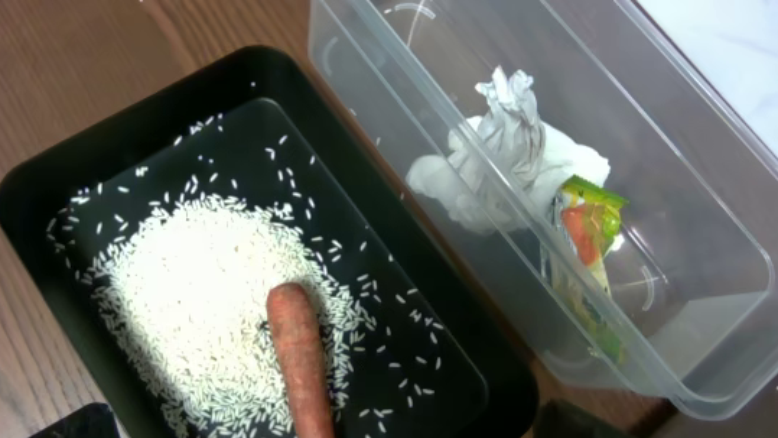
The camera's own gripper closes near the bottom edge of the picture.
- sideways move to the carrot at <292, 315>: 1.6 cm left
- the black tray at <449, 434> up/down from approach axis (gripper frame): 14.2 cm down
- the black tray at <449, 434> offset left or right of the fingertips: 7.6 cm right
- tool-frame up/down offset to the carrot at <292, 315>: 6.8 cm down
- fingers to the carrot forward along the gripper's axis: 14.7 cm
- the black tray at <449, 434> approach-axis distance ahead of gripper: 13.3 cm
